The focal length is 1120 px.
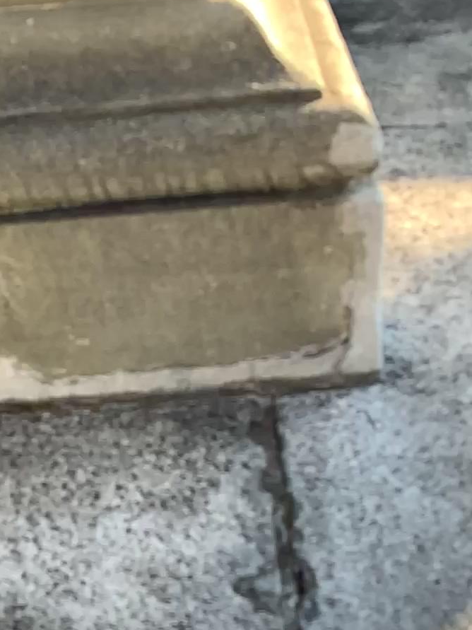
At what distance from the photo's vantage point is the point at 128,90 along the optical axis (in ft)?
3.90

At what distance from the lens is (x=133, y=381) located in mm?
1301

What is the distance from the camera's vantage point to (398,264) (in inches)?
61.4

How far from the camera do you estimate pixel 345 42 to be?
2.37 meters

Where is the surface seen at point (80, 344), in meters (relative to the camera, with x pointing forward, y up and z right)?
(1.27, -0.03, -0.18)

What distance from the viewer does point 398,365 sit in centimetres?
134

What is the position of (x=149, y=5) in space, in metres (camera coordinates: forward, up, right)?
(1.21, 0.34, -0.09)

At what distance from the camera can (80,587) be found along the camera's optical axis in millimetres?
1076

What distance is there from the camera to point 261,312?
126 centimetres

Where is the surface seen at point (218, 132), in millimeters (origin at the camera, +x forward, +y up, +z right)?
(1155, 189, -18)

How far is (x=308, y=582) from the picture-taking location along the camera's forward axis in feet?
3.50

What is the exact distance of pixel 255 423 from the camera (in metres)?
1.27
